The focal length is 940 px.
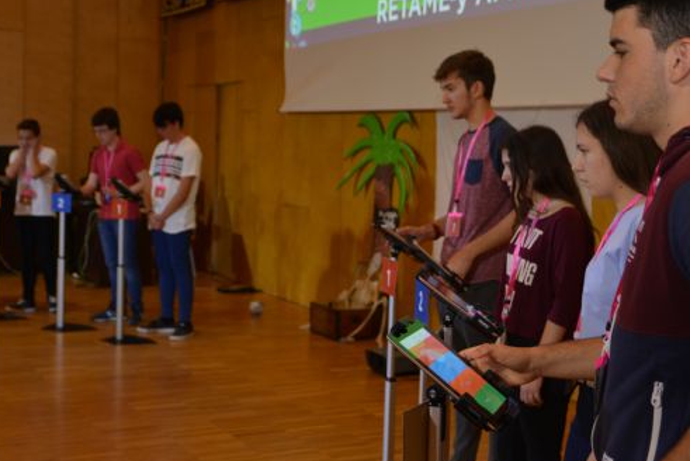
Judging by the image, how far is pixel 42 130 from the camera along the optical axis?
9.77m

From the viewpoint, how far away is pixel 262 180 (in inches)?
333

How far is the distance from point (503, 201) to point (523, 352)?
62.0 inches

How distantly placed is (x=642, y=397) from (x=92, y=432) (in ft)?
10.9

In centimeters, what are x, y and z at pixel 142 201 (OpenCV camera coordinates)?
(-131, -19, 604)

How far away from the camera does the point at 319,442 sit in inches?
161

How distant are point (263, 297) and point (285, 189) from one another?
96cm

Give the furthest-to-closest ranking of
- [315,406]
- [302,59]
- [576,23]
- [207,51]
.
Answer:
[207,51]
[302,59]
[315,406]
[576,23]

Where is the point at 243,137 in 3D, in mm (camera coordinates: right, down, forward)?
(-945, -872, 8750)

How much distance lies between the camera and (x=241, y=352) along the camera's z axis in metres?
5.87

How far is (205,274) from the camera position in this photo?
368 inches

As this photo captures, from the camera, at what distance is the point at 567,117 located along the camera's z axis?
468cm

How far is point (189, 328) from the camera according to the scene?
622cm

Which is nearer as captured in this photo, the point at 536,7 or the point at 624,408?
the point at 624,408

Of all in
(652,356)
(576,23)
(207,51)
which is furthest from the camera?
(207,51)

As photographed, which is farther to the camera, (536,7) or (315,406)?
(315,406)

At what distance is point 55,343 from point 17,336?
352mm

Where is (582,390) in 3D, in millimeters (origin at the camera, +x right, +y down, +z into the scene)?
(592, 397, 2356)

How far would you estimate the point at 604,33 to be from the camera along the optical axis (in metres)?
3.51

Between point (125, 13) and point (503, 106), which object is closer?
point (503, 106)

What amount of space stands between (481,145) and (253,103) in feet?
17.6

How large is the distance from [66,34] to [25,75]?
61 centimetres

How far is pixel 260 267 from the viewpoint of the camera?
850 centimetres
